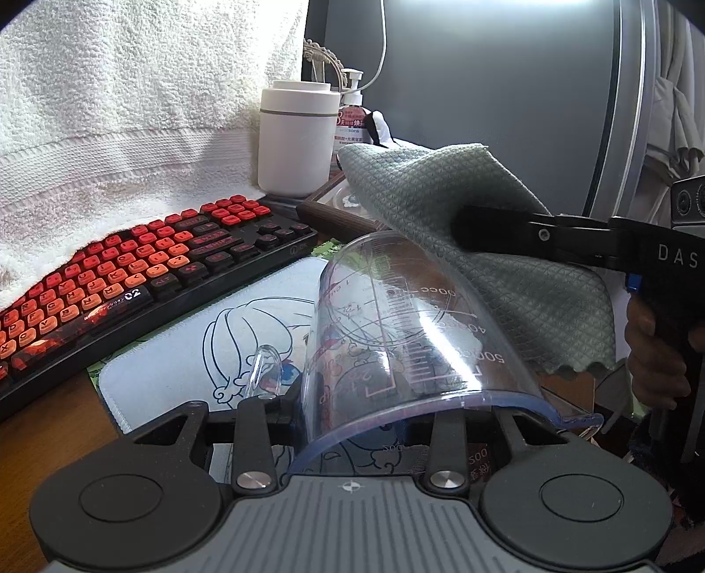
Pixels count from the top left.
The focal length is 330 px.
(1) What is the direct line distance between point (236, 262) and point (234, 337)?
a. 132 mm b. 71 mm
Solution: b. 71 mm
(2) Point (549, 187) — depth?
a. 386 mm b. 85 mm c. 823 mm d. 181 mm
Solution: a. 386 mm
(3) What distance separates point (236, 262) from the camera?
a. 241 mm b. 143 mm
Solution: a. 241 mm
(4) Which has the lower depth value, point (234, 337) or point (213, 125)?
a. point (213, 125) b. point (234, 337)
Solution: b. point (234, 337)
(5) So how far away from us is point (181, 413) in this picture?
a. 43 mm b. 81 mm
Solution: b. 81 mm
(6) What distance separates point (133, 333) from the camera?
a. 113 mm b. 274 mm c. 176 mm d. 73 mm
Solution: c. 176 mm
(7) Give the depth of point (368, 411) relative to the camera.
a. 18 mm b. 82 mm c. 176 mm d. 38 mm
Solution: b. 82 mm
